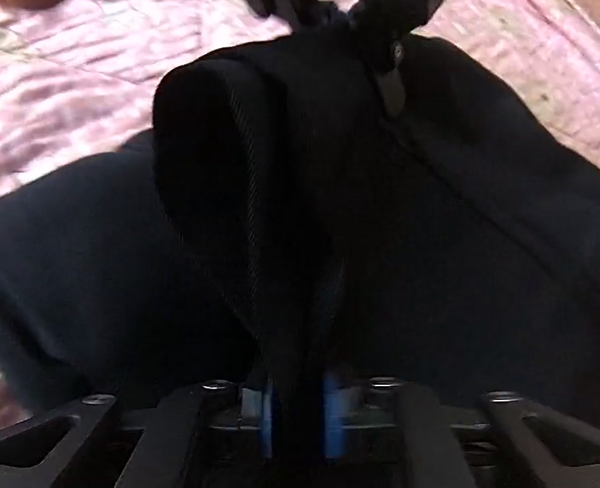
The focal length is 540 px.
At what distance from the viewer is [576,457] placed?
72 mm

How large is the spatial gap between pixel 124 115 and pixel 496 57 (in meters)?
0.409

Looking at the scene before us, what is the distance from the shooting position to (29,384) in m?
0.150

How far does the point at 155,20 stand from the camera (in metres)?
0.350

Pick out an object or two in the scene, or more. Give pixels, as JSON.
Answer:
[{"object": "dark navy garment", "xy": [433, 217]}]

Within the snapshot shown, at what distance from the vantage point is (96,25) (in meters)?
0.323

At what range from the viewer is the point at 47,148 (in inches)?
10.03

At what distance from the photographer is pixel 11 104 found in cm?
25.9

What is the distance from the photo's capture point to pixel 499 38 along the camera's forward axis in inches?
21.92

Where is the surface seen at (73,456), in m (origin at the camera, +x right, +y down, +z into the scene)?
(-0.033, 0.031, 0.070)

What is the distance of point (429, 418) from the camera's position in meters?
0.084

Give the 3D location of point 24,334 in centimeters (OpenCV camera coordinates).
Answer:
(-8.9, 2.9, 15.7)
